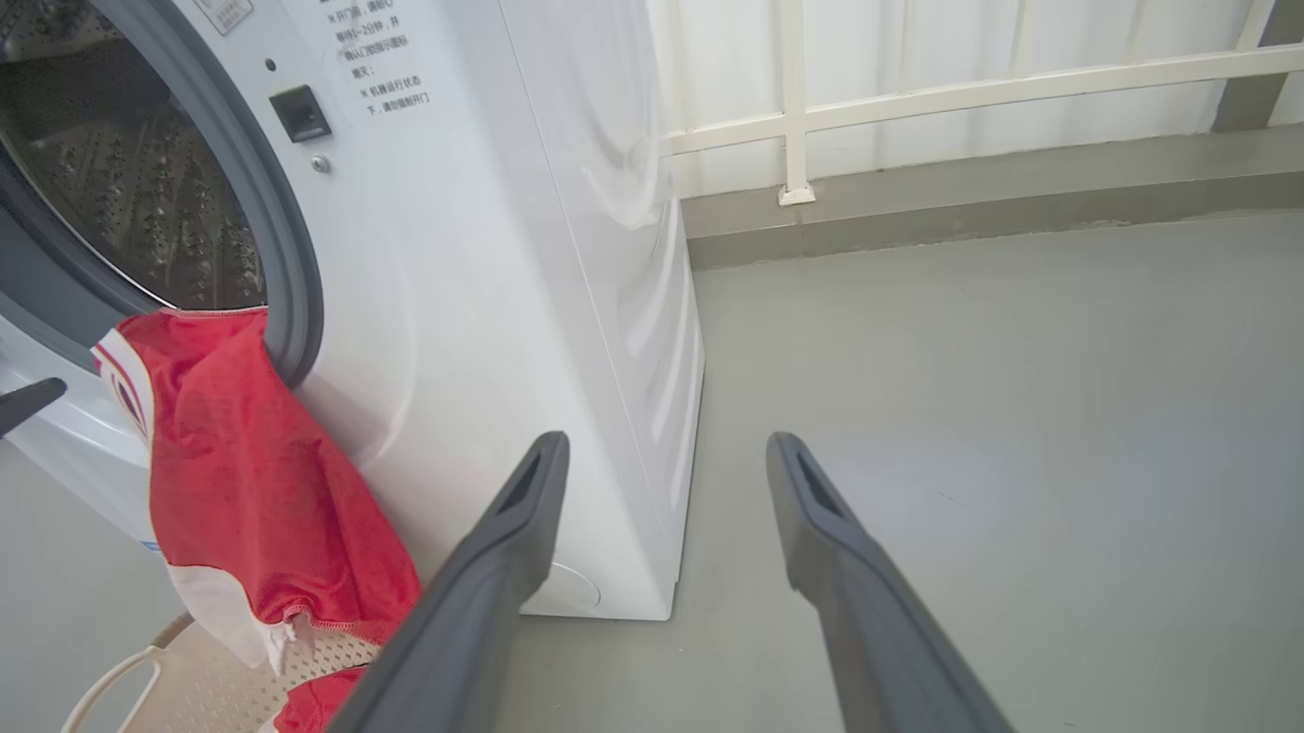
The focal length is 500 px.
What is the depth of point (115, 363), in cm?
33.7
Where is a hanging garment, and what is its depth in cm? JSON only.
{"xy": [246, 480], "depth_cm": 33.2}
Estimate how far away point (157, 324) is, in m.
0.355
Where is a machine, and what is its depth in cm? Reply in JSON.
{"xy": [509, 255], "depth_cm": 22.5}
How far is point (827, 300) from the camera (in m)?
0.799
